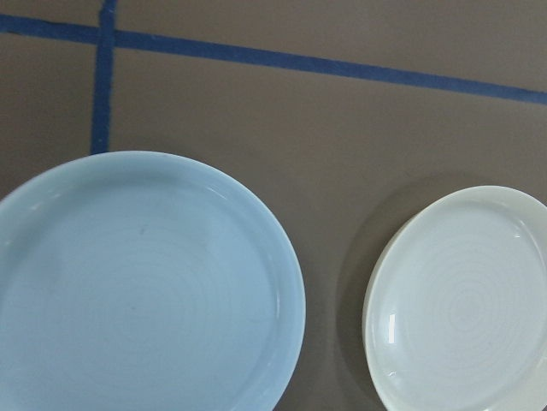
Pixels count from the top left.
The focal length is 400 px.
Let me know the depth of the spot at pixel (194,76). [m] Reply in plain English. The spot at pixel (194,76) has a depth from the camera of 0.235 m.
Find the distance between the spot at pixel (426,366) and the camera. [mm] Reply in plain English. The depth of the spot at pixel (426,366) is 273 mm.
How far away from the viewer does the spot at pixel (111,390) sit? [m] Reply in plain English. The camera is separated from the spot at pixel (111,390) by 0.220 m.
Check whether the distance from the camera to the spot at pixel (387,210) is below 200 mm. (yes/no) no
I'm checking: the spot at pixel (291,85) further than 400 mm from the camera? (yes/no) no
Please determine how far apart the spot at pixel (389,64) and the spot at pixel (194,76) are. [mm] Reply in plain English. The distance of the spot at pixel (389,64) from the spot at pixel (194,76) is about 128 mm.
